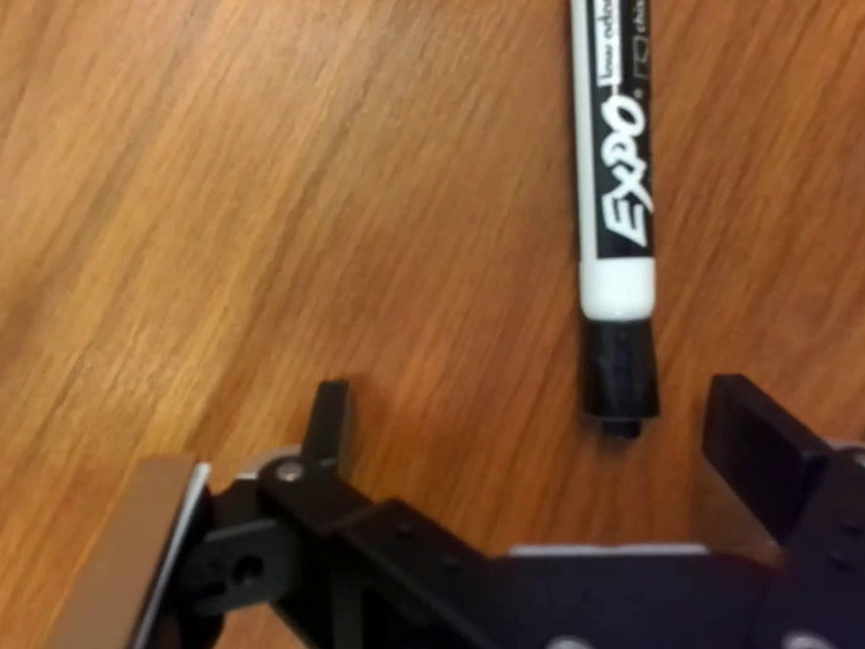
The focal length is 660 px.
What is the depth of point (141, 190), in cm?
15.6
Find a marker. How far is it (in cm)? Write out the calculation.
Position in the image: (627, 287)
Edges: (577, 219), (652, 217)
Size in the image = √((652 - 577)² + (219 - 217)²) = 75 px
Physical size ≈ 1.7 cm
Depth = focal length × physical size / size in the image = 660 × 1.7 / 75 = 15.0 cm
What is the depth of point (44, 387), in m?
0.16
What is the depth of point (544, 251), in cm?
16.2
